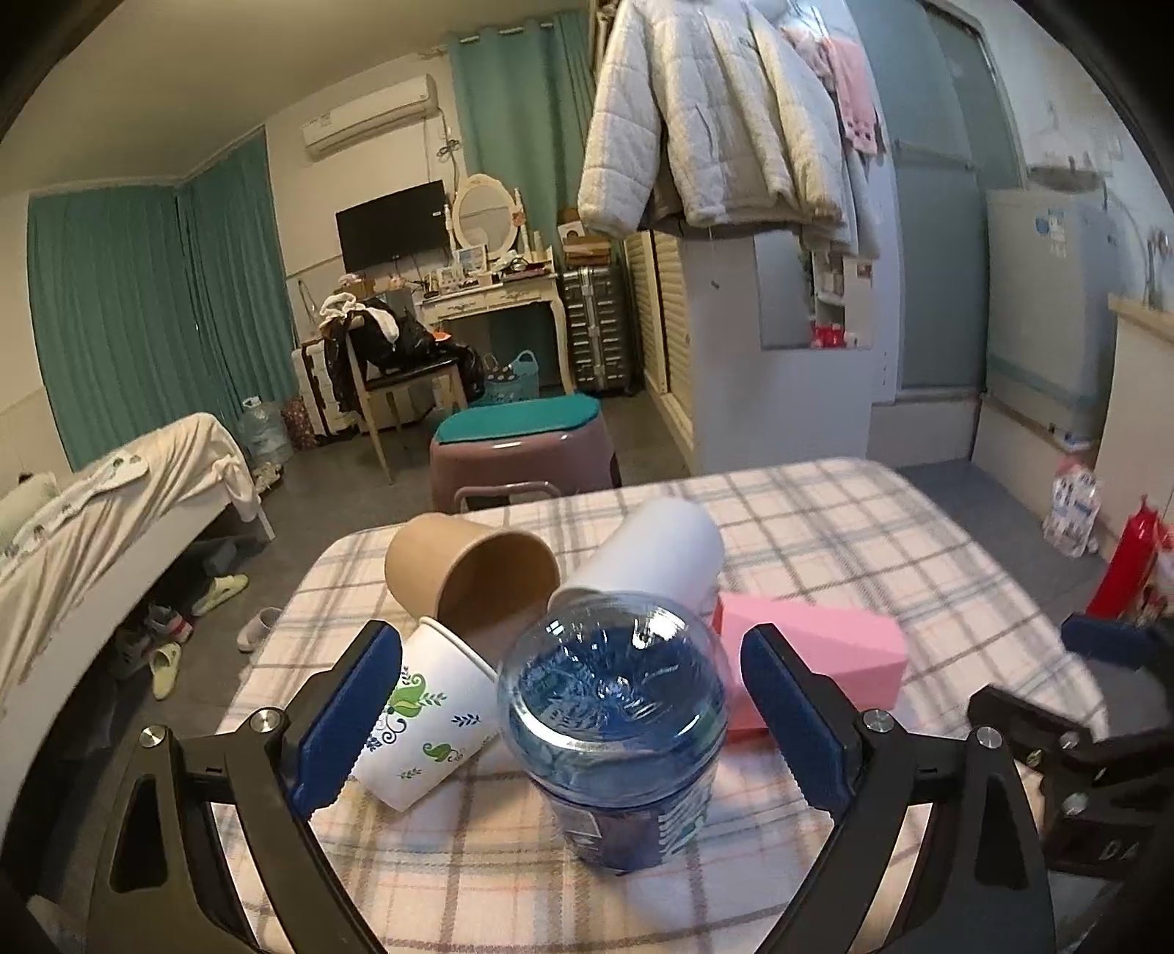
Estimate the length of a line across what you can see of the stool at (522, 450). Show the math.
Physical size: about 32.0 cm
Edge pixels: (431, 465), (609, 437)
Size in the image = sqrt((609 - 431)^2 + (465 - 437)^2) = 180 px
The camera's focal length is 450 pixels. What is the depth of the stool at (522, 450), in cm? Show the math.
Depth = focal length * physical size / size in the image = 450 * 32.0 / 180 = 80.0 cm
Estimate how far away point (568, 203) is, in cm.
218.8
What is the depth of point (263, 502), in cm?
193.8
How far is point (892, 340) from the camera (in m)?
1.102
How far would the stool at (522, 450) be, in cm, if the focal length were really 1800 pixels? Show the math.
Depth = focal length * physical size / size in the image = 1800 * 32.0 / 180 = 320.0 cm
